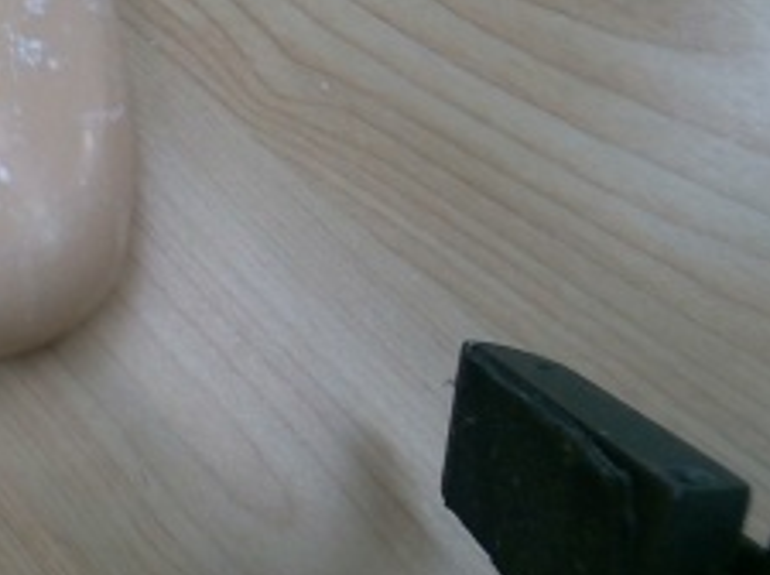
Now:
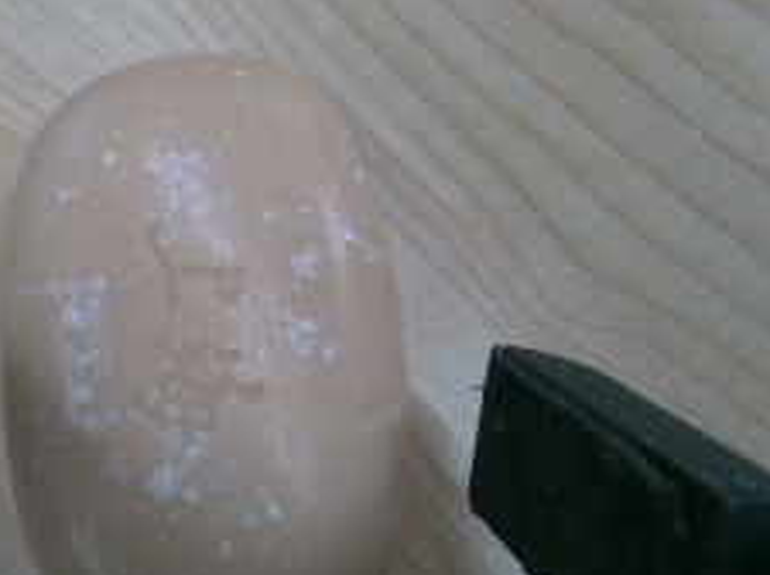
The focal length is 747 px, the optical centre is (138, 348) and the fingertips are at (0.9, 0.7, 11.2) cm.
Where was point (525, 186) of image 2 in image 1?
[248, 7]
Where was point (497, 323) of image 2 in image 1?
[230, 105]
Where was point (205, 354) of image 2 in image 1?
out of view
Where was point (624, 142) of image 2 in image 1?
out of view
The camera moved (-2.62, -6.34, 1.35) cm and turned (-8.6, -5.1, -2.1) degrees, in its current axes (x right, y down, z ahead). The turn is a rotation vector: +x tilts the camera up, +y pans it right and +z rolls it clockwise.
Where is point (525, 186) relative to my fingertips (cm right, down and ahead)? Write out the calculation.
In image 1: (248, 7)
Lens distortion: small
Corrected for the turn = (248, 7) rotated by (8.6, 5.1, 2.1) degrees = (346, -142)
Parallax in y = -142 - 186 = -328 px
Pixels from centre = -142 - 348 = -490 px
Depth = (focal length × move down - pixels from centre × move ahead) / parallax = (747 × (-6.34) - (-490) × 1.35) / (-328) = (-4735.98 - (-661.5)) / (-328) = -4074.48 / (-328) = 12.4 cm
Right of the camera = (x - centre x) × depth / focal length = (525 - 138) × 12.4 / 747 = 6.4 cm
Down from the camera = (y - centre y) × depth / focal length = (186 - 348) × 12.4 / 747 = -2.7 cm
From the fingertips = (right, down, depth) - fingertips = (6.4, -2.7, 12.4) - (0.9, 0.7, 11.2) = (5.5, -3.4, 1.2) cm
Between the fingers? no
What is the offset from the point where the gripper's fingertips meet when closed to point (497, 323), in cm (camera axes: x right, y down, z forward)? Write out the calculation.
In image 1: (230, 105)
Lens distortion: small
Corrected for the turn = (230, 105) rotated by (8.6, 5.1, 2.1) degrees = (319, -26)
Parallax in y = -26 - 323 = -349 px
Pixels from centre = -26 - 348 = -374 px
Depth = (focal length × move down - pixels from centre × move ahead) / parallax = (747 × (-6.34) - (-374) × 1.35) / (-349) = (-4735.98 - (-504.9)) / (-349) = -4231.08 / (-349) = 12.1 cm
Right of the camera = (x - centre x) × depth / focal length = (497 - 138) × 12.1 / 747 = 5.8 cm
Down from the camera = (y - centre y) × depth / focal length = (323 - 348) × 12.1 / 747 = -0.4 cm
From the fingertips = (right, down, depth) - fingertips = (5.8, -0.4, 12.1) - (0.9, 0.7, 11.2) = (4.9, -1.1, 0.9) cm
Between the fingers? maybe
